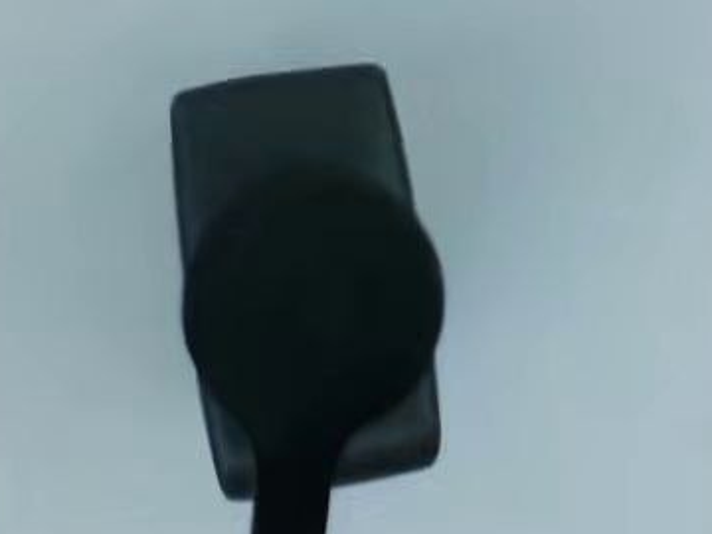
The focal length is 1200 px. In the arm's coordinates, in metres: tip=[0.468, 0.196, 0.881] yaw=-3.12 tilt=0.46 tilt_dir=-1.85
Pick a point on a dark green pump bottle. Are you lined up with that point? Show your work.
Dark green pump bottle: pixel (305, 275)
Spot straight below the gripper: (339, 445)
Error right in the image ≈ -0.005 m
Error up in the image ≈ 0.019 m
Image right, in the arm's axes = (cos(yaw), sin(yaw)) = (cos(-3.12), sin(-3.12)) = (-1.000, -0.022)
Image up, in the arm's axes = (-sin(yaw), cos(yaw)) = (0.022, -1.000)
Move = error right · image right + error up · image up = -0.005 · (-1.000, -0.022) + 0.019 · (0.022, -1.000) = (0.005, -0.019) m
New position = tip + move = (0.468, 0.196) + (0.005, -0.019) = (0.473, 0.177) m
Length of the move = √(0.005² + (-0.019)²) = 0.01965 m
Lined up (within 0.02 m)? 0.01965 < 0.02, so yes
